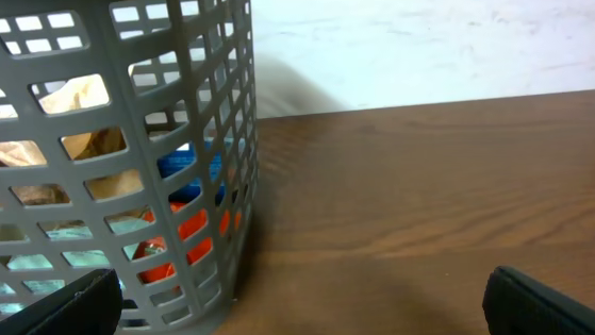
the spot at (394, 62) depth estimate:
0.580 meters
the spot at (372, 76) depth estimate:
0.592 meters
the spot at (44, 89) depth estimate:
0.409 meters
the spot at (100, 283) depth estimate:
0.084 meters
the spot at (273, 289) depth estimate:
0.306 meters
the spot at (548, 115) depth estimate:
0.536 meters
